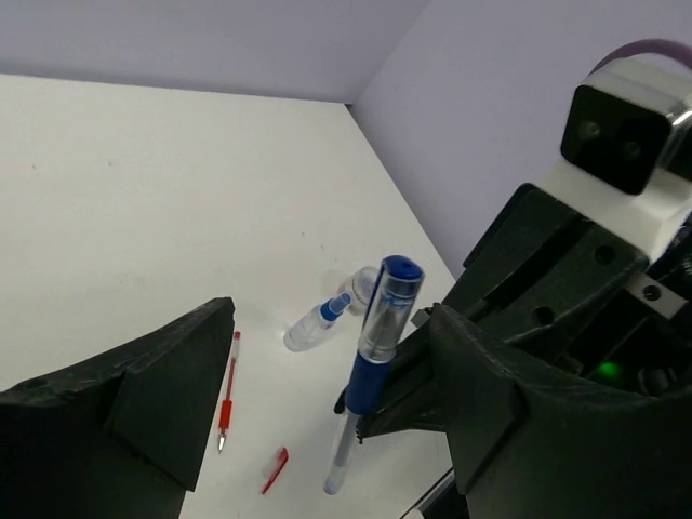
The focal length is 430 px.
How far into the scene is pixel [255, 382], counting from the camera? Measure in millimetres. 497 millimetres
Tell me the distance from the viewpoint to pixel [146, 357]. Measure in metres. 0.09 metres
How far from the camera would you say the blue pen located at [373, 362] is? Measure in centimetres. 13 centimetres
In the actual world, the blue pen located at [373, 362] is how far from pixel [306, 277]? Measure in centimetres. 50 centimetres
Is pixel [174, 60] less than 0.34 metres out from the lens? no
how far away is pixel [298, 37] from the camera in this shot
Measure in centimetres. 72 centimetres
